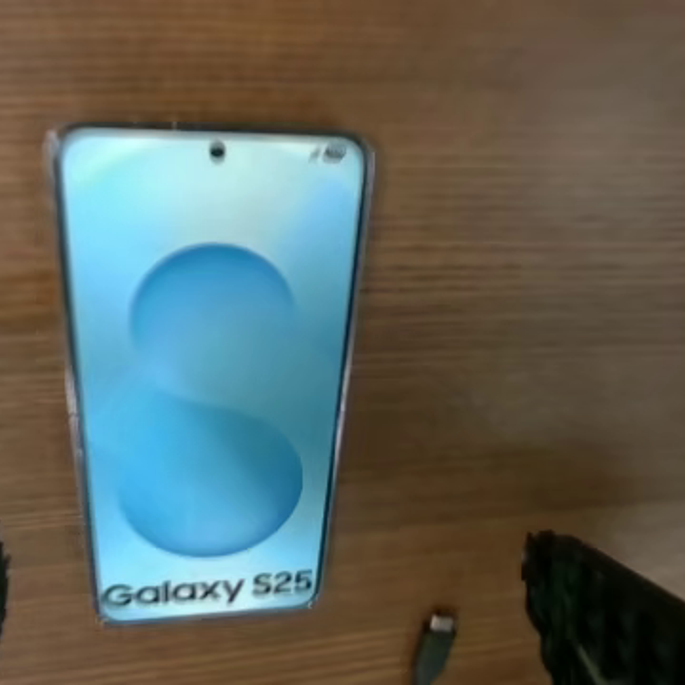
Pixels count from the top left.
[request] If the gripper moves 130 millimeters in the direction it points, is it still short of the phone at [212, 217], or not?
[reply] nope
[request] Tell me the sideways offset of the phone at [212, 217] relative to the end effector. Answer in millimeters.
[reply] left by 14 millimeters
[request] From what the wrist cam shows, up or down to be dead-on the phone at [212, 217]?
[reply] up
